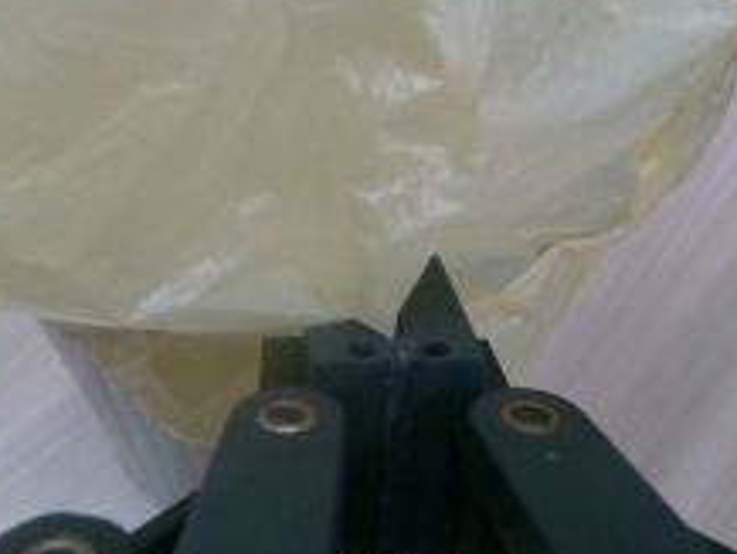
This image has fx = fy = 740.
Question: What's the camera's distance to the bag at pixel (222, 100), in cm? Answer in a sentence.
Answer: The camera is 9.5 centimetres from the bag at pixel (222, 100).

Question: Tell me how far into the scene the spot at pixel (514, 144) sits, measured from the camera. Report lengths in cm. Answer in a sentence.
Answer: The camera is 11.1 centimetres from the spot at pixel (514, 144).

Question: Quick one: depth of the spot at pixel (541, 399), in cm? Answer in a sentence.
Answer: The camera is 7.9 centimetres from the spot at pixel (541, 399).

